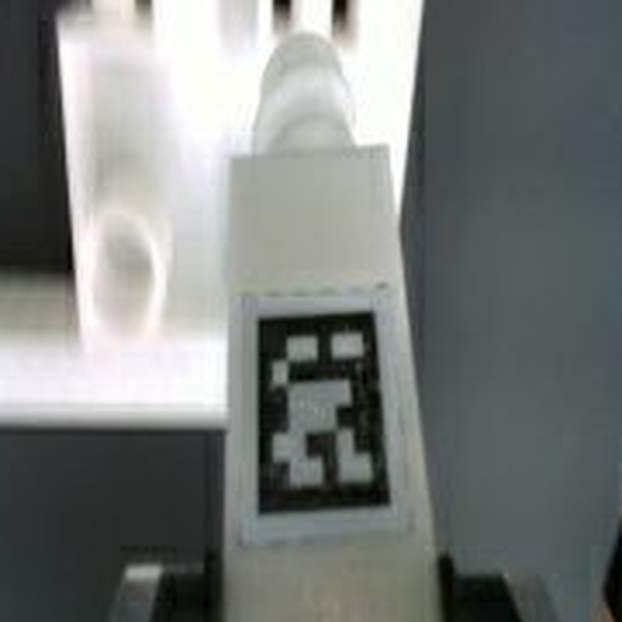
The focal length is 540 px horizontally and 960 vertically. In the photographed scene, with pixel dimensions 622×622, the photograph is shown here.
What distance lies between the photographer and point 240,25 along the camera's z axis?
0.692ft

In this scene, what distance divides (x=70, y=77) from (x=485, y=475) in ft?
0.758

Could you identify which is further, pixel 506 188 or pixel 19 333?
pixel 506 188

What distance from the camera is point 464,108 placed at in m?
0.236

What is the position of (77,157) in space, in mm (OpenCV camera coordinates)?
(-90, -33, 208)

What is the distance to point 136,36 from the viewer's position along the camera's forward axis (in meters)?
0.209

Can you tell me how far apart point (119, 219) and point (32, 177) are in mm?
48

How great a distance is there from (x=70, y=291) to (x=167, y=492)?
7.9 cm

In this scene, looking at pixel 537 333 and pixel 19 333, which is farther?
pixel 537 333

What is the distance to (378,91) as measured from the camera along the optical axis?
0.654 feet

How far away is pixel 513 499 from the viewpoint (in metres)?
0.307

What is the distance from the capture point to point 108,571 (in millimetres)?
288

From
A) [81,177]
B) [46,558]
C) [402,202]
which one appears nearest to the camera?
[81,177]

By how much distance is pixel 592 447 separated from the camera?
0.993 ft

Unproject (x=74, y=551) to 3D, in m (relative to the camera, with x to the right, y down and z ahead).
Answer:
(-0.123, 0.070, 0.281)

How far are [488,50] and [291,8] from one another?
8.4 centimetres

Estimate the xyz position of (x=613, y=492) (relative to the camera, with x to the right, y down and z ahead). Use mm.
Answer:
(171, 58, 315)

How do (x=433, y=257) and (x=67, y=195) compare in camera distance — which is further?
(x=433, y=257)

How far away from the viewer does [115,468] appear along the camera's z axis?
0.881 ft

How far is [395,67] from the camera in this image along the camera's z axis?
0.646 ft

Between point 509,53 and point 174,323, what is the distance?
15.2 centimetres

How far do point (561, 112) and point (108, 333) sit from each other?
0.199 m

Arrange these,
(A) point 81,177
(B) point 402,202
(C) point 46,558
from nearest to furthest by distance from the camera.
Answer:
(A) point 81,177, (B) point 402,202, (C) point 46,558
